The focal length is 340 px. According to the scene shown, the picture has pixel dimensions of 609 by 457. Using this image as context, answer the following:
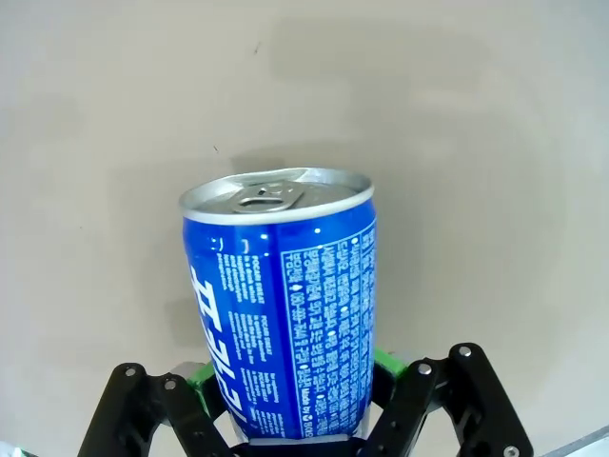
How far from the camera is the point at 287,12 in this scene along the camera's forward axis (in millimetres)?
103

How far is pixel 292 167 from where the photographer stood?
0.410 ft

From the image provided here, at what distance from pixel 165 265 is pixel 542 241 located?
0.578 feet

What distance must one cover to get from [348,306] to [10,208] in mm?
170

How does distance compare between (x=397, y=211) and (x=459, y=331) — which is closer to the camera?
(x=397, y=211)

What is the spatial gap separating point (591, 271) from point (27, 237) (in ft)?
1.005

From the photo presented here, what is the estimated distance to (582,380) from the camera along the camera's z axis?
0.185 meters

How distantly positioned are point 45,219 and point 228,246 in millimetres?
123

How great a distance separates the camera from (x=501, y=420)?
0.073 meters

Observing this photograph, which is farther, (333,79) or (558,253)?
(558,253)

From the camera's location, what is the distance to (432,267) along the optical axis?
5.60 inches

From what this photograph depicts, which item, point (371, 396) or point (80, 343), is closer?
point (371, 396)

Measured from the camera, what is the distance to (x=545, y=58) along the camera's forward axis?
10.5cm

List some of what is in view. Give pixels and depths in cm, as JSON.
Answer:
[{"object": "blue drink can", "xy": [282, 306], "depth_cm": 7.8}]

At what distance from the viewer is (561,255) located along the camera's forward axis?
0.141 meters

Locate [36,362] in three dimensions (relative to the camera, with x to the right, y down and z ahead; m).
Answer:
(-0.184, 0.088, 0.173)

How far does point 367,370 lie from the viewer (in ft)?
0.320

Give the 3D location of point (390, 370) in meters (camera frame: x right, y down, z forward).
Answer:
(0.028, 0.044, 0.103)
